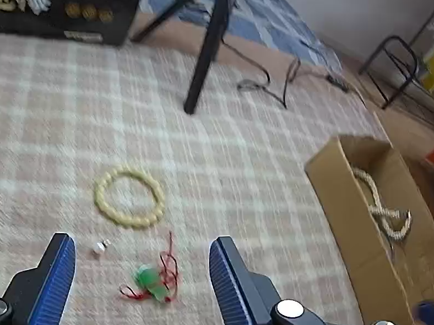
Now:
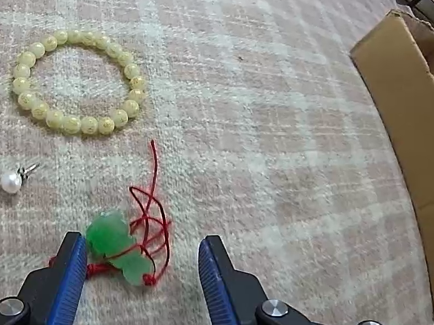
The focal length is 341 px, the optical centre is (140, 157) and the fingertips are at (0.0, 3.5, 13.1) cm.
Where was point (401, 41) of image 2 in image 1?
[337, 159]
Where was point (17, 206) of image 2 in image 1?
[100, 260]
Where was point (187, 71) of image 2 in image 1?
[189, 191]
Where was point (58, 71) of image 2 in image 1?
[118, 190]
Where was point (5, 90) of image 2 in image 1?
[90, 199]
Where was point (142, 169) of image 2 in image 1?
[164, 245]
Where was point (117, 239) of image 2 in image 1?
[151, 277]
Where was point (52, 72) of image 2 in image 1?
[115, 191]
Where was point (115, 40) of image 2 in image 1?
[148, 172]
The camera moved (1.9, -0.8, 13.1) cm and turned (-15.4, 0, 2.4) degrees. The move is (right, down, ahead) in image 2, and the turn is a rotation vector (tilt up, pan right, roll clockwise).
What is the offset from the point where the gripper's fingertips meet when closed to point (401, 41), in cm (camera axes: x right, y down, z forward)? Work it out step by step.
Match in image 1: (337, 159)
Lens distortion: too large to triangulate
Estimated depth ≈ 19.0 cm
Right of the camera ≈ 19.9 cm
Down from the camera ≈ -8.8 cm
From the fingertips = (right, down, depth) - fingertips = (19.9, -8.8, 19.0) - (0.0, 3.5, 13.1) = (19.9, -12.3, 5.9) cm
Between the fingers? no
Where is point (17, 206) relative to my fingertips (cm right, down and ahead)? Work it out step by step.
Match in image 1: (100, 260)
Lens distortion: small
Without the rotation = (100, 260) rotated by (15.4, 0, -2.4) degrees = (104, 167)
Shift in x = 104 - 17 = 87 px
Pixels from centre = 104 - 140 = -36 px
Depth = (focal length * move right - pixels from centre * move ahead) / shift = (341 * 1.9 - (-36) * 13.1) / 87 = (647.9 - (-471.6)) / 87 = 1119.5 / 87 = 12.9 cm
Right of the camera ≈ -4.9 cm
Down from the camera ≈ 2.0 cm
From the fingertips = (right, down, depth) - fingertips = (-4.9, 2.0, 12.9) - (0.0, 3.5, 13.1) = (-4.9, -1.5, -0.2) cm
Between the fingers? maybe
